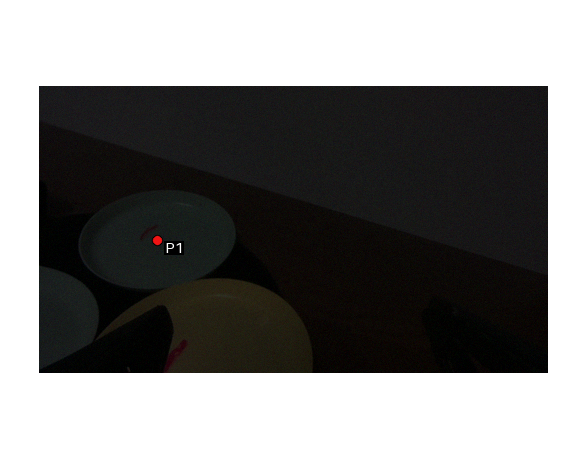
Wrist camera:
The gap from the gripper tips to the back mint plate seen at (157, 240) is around 31 cm.
